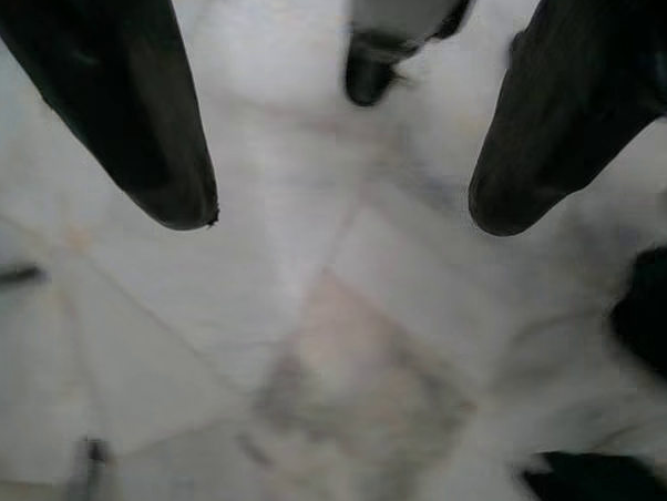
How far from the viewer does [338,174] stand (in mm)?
612

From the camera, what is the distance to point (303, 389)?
0.646 metres

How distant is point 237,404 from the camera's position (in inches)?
25.67

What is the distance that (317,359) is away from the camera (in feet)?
2.098

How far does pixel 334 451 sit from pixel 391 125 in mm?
480

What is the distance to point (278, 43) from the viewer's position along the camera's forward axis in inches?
23.33

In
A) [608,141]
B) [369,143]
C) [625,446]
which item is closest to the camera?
[608,141]

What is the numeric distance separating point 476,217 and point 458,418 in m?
0.647

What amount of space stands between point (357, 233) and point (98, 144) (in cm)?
55.7

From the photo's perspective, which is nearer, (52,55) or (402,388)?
(52,55)

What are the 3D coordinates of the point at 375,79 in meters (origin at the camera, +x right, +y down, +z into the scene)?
(0.050, -0.205, 0.532)

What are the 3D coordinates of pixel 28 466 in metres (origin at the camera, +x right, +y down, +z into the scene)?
(-0.520, 0.367, 0.753)

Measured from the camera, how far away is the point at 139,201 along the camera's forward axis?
0.083 m

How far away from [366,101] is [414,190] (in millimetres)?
136

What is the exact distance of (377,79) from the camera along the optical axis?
534mm

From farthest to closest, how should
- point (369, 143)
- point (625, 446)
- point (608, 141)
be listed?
point (625, 446) → point (369, 143) → point (608, 141)

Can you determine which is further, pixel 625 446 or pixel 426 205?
pixel 625 446

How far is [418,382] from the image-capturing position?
65.1cm

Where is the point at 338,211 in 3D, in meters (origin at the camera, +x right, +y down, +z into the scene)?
(0.007, -0.055, 0.617)

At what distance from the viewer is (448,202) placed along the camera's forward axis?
621 millimetres

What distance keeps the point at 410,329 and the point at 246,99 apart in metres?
0.393

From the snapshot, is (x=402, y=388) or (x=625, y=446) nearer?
(x=402, y=388)

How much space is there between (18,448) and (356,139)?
762 mm
